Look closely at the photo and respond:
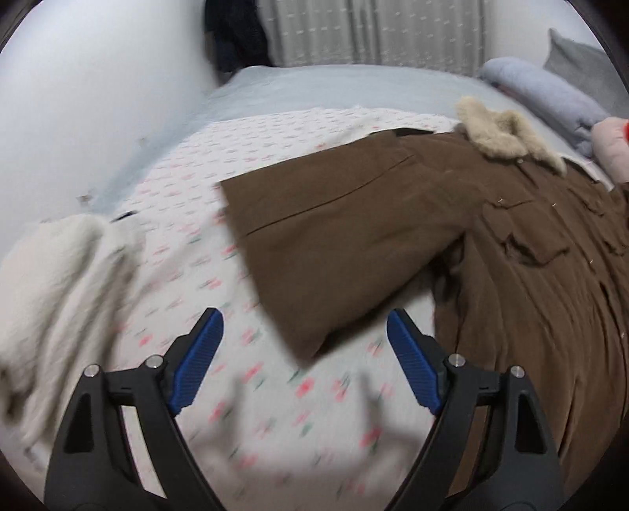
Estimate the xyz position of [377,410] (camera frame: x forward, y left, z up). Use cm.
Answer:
(12.6, -4.5, -10.1)

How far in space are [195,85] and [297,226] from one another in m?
1.80

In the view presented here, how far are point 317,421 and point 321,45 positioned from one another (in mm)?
2222

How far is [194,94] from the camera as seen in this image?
1.31 meters

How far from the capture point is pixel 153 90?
3.151ft

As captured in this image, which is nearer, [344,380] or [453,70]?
[344,380]

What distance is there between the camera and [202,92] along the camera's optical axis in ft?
4.53

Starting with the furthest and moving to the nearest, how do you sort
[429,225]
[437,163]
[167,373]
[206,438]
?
[437,163], [429,225], [206,438], [167,373]

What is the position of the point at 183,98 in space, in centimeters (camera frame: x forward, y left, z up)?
(121.7, 81.8, 103.1)

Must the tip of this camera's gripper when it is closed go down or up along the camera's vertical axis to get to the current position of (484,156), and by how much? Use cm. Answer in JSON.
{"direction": "up", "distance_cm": 17.4}

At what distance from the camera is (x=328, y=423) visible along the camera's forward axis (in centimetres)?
12.5

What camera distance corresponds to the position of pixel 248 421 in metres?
0.13

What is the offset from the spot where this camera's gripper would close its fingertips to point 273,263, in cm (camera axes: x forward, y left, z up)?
(5.5, 2.5, 2.7)

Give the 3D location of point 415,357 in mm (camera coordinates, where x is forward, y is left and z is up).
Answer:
(77, -40, -39)

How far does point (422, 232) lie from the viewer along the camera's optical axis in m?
0.17

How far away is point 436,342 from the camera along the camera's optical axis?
0.08 m

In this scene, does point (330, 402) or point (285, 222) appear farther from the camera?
point (285, 222)

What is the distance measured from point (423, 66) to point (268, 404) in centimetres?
241.7

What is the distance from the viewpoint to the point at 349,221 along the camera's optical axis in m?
0.19

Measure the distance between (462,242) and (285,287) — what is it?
0.15 metres

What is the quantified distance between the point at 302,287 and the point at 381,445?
0.403 feet

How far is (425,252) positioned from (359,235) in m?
0.05

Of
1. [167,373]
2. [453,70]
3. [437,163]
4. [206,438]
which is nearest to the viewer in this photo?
[167,373]

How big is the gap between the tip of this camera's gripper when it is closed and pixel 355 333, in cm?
5.3

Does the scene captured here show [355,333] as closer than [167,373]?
No

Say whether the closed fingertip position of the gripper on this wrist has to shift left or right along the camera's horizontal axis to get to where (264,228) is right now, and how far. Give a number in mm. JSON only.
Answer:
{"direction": "left", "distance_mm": 35}

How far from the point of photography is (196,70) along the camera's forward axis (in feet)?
4.11
